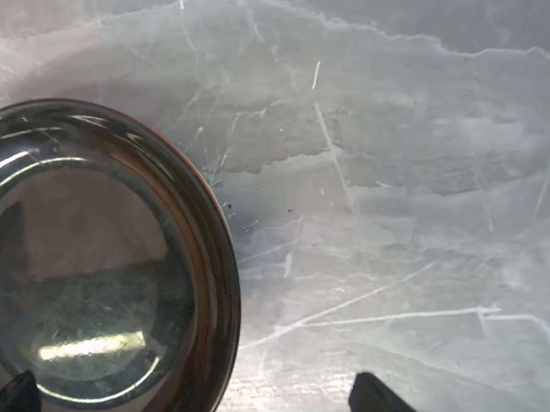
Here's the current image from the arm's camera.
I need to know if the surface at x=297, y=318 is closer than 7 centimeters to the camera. No.
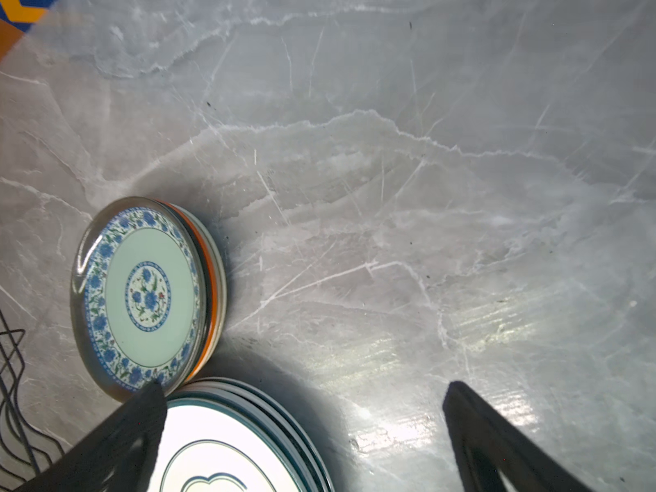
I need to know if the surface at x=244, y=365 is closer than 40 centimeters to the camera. Yes.
